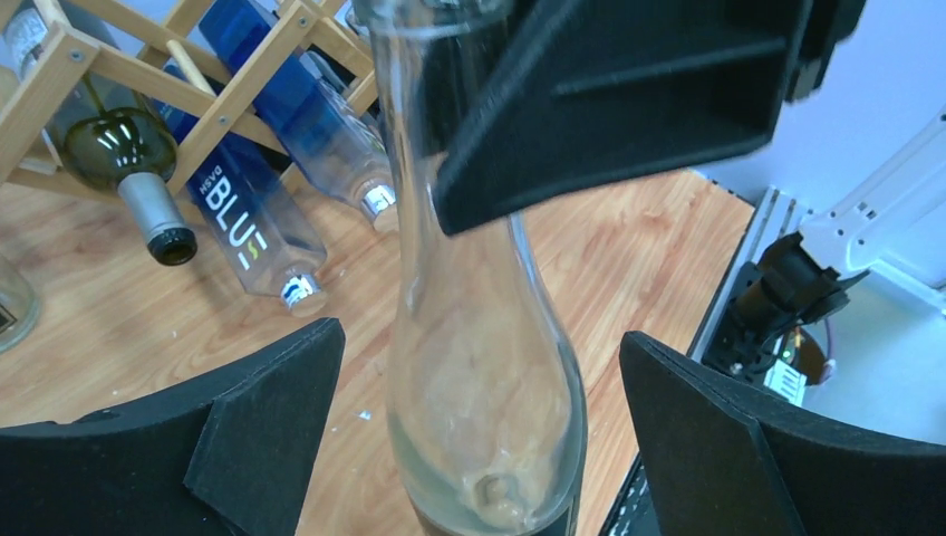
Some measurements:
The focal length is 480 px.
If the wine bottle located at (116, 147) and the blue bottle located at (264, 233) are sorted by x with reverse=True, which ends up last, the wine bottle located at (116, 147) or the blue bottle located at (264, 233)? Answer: the wine bottle
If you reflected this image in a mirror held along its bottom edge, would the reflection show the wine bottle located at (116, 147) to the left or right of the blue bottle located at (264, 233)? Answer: left
